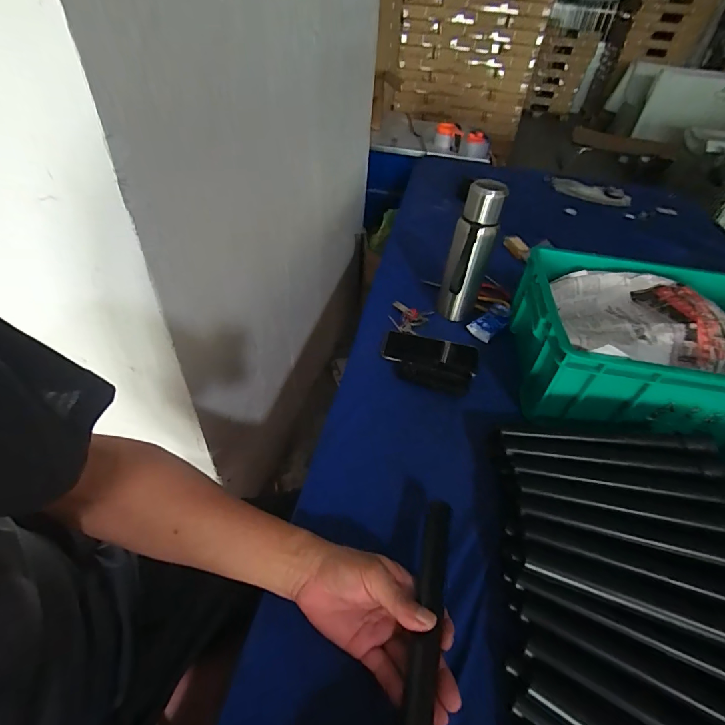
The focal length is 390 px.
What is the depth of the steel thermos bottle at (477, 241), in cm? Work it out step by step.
Edge pixels: (492, 179), (448, 320)
Actual size parallel to the image plane ≈ 25.9 cm
Apparent size = sqrt((492 - 448)^2 + (320 - 179)^2) = 148 px
Distance from the camera = focal length * actual size / apparent size = 390 * 25.9 / 148 = 68.2 cm
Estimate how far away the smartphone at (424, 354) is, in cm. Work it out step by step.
Edge pixels: (383, 345), (478, 361)
Actual size parallel to the image plane ≈ 16.5 cm
Apparent size = sqrt((478 - 383)^2 + (361 - 345)^2) = 96 px
Distance from the camera = focal length * actual size / apparent size = 390 * 16.5 / 96 = 67.0 cm
